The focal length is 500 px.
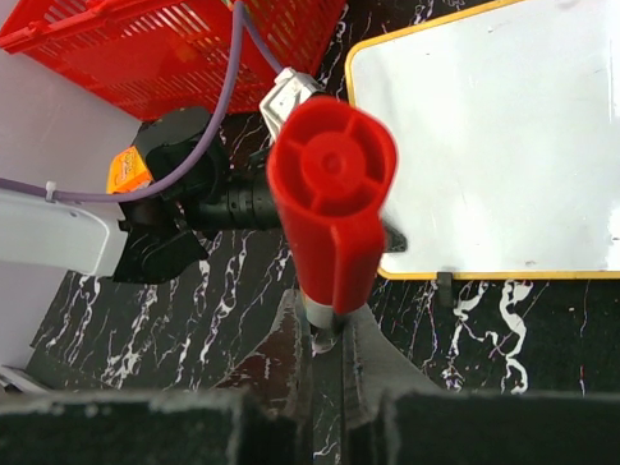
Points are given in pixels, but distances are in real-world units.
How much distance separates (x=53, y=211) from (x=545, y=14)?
38.4 centimetres

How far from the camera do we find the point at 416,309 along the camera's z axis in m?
0.453

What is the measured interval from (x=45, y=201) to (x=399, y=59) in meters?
0.301

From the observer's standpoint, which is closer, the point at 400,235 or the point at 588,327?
the point at 588,327

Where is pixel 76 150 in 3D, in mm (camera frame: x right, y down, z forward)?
(-394, -139, 865)

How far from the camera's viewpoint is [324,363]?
0.483 m

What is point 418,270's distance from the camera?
43.9cm

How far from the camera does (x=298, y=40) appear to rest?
0.643 metres

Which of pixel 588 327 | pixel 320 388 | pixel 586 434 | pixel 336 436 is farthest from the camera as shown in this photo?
pixel 320 388

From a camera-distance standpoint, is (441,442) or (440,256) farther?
(440,256)

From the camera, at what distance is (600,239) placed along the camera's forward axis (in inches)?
13.60

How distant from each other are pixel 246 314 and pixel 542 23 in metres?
0.405

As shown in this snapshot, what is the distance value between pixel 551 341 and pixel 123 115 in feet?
2.670

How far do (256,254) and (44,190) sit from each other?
25.2cm

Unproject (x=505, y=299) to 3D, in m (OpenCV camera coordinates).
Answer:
(0.164, 0.056, 0.410)

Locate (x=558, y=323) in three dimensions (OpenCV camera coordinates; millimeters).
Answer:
(194, 71, 378)

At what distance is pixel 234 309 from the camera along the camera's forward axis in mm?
580

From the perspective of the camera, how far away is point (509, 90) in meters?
0.353

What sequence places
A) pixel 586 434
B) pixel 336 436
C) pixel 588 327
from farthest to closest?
pixel 336 436 > pixel 588 327 > pixel 586 434

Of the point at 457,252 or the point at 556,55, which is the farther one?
the point at 457,252

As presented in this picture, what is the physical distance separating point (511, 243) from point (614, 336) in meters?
0.099

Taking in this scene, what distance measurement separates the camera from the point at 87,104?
0.875 metres

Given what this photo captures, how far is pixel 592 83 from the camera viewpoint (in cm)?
31.9
